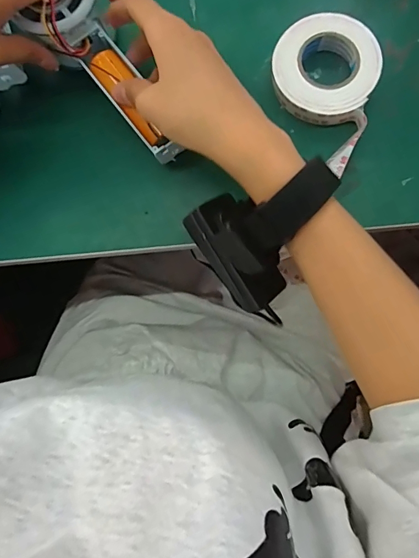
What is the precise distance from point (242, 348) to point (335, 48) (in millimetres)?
274

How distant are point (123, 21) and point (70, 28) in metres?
0.034

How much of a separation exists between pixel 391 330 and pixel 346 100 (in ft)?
0.510

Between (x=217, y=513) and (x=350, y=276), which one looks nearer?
(x=217, y=513)

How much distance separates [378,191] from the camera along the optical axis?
27.0 centimetres

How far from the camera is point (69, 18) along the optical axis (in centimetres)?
24.6

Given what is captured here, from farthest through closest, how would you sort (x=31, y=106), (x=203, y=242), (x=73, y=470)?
1. (x=31, y=106)
2. (x=203, y=242)
3. (x=73, y=470)

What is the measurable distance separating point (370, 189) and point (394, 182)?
1.9 centimetres

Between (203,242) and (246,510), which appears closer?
(246,510)

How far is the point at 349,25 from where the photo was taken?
0.839 ft

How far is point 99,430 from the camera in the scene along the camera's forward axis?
8.57 inches

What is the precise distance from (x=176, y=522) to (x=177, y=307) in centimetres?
27.1

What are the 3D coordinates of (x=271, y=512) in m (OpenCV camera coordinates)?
(0.028, 0.096, 0.186)

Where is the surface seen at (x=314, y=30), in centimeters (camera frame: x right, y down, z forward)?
(7.4, -17.7, 26.0)

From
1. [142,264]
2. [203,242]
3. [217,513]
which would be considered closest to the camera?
[217,513]

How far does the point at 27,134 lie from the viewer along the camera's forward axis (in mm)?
310

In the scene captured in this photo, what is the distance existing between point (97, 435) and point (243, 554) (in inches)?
3.48

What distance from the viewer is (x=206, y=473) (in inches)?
7.78

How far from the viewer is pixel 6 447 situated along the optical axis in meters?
0.207

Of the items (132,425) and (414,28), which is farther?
(414,28)

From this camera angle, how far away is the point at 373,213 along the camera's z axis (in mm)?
270

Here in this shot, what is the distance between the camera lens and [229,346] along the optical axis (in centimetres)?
39.8

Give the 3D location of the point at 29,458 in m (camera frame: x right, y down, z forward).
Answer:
(-0.079, 0.078, 0.209)
